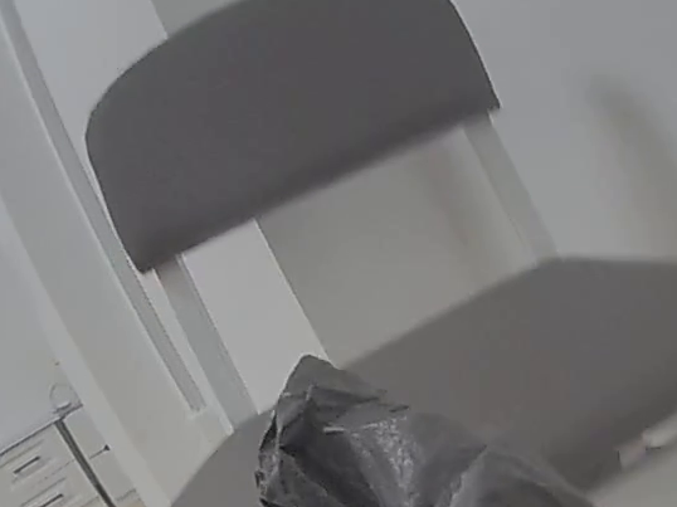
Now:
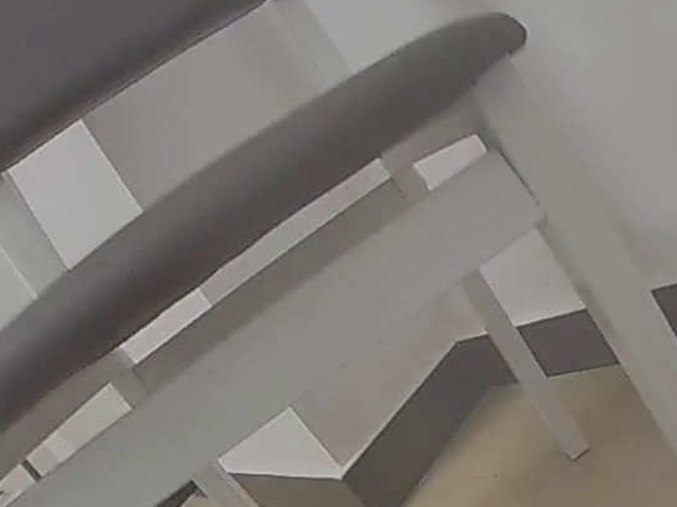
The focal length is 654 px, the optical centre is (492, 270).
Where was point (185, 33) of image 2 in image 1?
[380, 151]
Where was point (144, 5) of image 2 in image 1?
[343, 118]
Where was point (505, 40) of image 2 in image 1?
out of view
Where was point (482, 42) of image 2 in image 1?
out of view
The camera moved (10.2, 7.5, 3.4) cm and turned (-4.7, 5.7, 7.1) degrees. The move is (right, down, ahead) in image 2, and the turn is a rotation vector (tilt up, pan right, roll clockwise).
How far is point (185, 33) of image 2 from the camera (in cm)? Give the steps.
Same point in image 1: (380, 151)
Lens distortion: too large to triangulate
Estimated depth: about 55.0 cm
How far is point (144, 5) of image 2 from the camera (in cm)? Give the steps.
Same point in image 1: (343, 118)
Lens distortion: too large to triangulate
Estimated depth: about 52.9 cm
